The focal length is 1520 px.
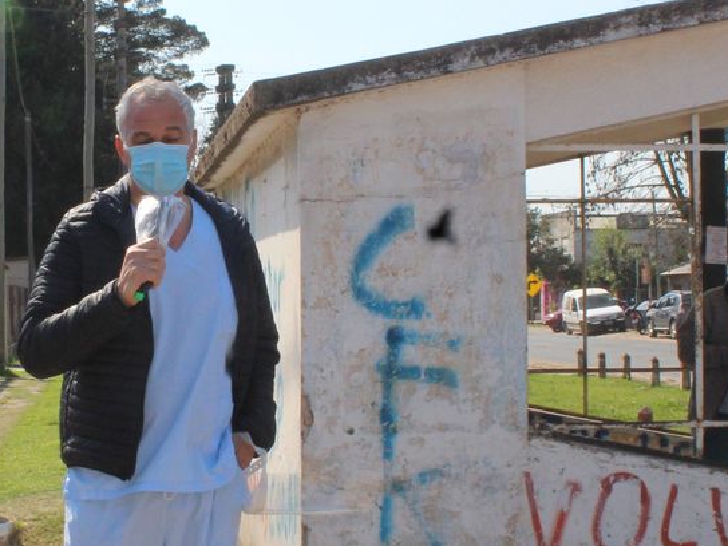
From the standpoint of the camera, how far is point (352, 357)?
18.1 feet

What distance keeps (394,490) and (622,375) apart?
149 inches

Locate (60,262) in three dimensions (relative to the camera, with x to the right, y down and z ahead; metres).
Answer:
(-0.78, -0.03, 3.87)

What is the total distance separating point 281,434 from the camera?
20.8 ft

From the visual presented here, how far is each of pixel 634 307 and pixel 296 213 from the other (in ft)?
8.58

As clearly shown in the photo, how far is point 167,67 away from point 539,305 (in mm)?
59035

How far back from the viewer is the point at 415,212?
5574 millimetres

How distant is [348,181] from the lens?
5519mm

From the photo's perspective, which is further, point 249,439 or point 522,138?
point 522,138

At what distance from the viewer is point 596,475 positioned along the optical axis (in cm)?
568

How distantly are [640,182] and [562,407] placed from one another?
1.81m

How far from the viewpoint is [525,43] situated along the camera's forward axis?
18.5ft

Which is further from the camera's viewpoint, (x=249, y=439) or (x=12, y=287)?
(x=12, y=287)

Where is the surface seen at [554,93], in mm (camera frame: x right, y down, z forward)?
(691, -666, 5807)

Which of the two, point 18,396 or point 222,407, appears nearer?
point 222,407

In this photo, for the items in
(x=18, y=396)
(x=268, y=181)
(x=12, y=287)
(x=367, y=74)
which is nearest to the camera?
(x=367, y=74)

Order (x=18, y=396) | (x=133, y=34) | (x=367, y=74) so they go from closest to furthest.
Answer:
(x=367, y=74)
(x=18, y=396)
(x=133, y=34)

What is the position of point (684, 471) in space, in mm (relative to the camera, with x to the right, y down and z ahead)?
(1133, 714, 5739)

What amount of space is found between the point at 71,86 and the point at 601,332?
37704 mm

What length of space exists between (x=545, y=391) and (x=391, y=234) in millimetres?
4028

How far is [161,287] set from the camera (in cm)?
383

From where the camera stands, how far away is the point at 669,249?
7.52 meters

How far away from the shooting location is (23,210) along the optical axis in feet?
144
